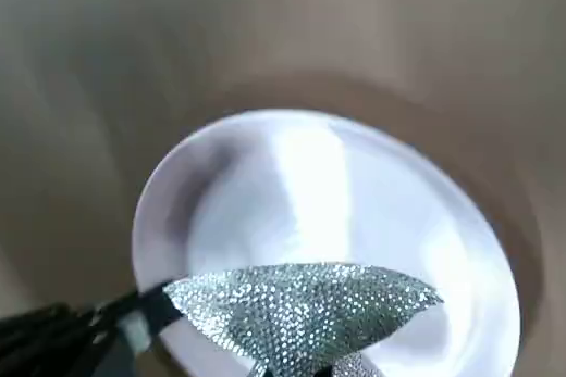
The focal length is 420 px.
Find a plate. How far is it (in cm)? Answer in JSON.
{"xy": [268, 186], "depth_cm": 20.2}
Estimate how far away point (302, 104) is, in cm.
18.0
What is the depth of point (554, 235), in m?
0.169
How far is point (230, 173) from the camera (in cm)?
20.4
